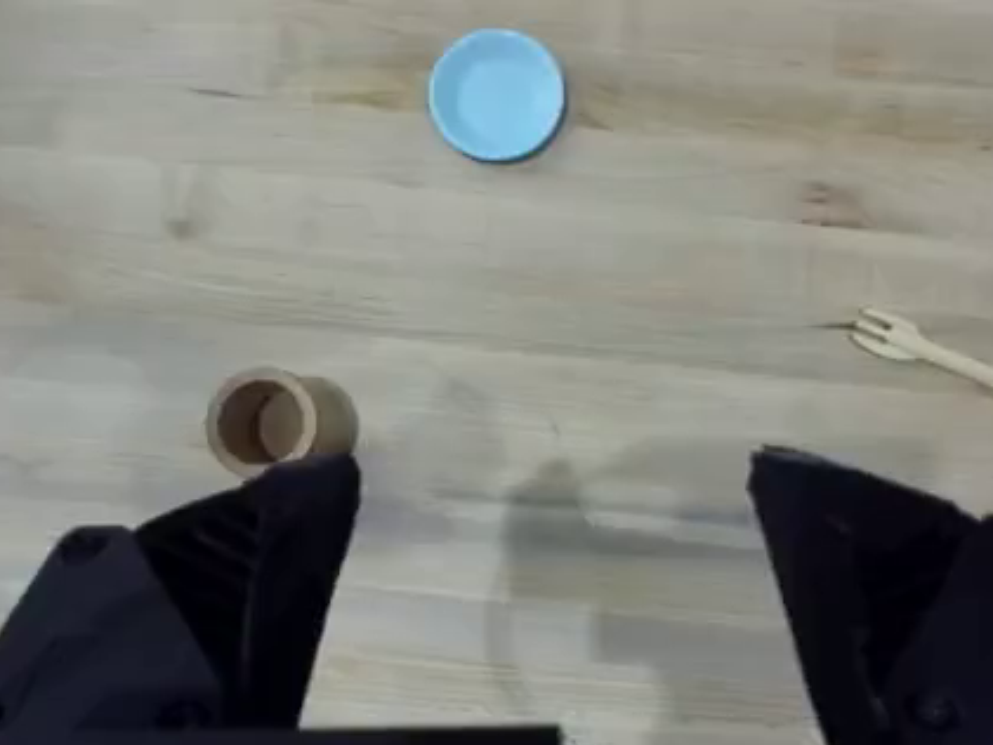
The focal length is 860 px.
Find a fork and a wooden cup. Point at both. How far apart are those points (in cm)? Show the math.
Fork: pixel (944, 357), depth ≈ 49.7 cm
Wooden cup: pixel (274, 423), depth ≈ 47.8 cm
Gap across the image ≈ 38.2 cm
Depth gap = 49.7 - 47.8 = 1.9 cm
Total distance = √(gap across the image² + depth gap²) = √(38.2² + 1.9²) = 38.2 cm
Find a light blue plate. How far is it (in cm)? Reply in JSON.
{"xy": [498, 95], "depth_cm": 50.9}
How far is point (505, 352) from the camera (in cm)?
50.3
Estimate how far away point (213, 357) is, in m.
0.51
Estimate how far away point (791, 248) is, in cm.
50.7
